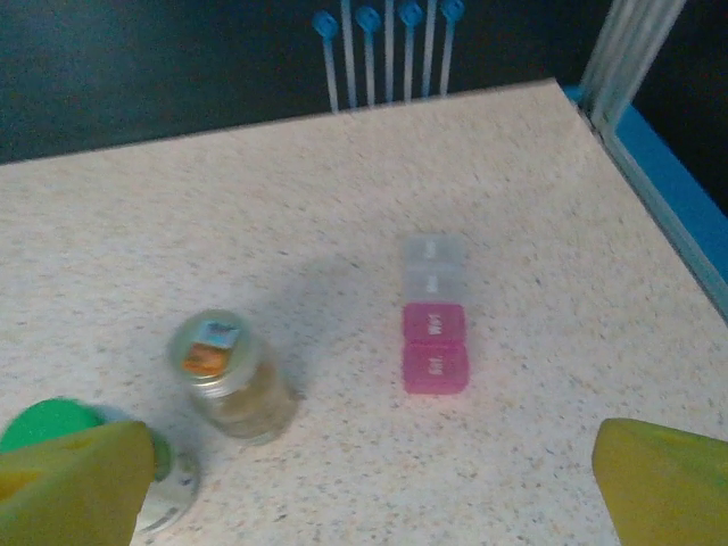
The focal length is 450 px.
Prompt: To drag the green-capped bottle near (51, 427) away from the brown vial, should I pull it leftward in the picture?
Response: Yes.

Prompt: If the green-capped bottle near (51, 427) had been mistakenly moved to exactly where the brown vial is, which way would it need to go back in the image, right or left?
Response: Left.

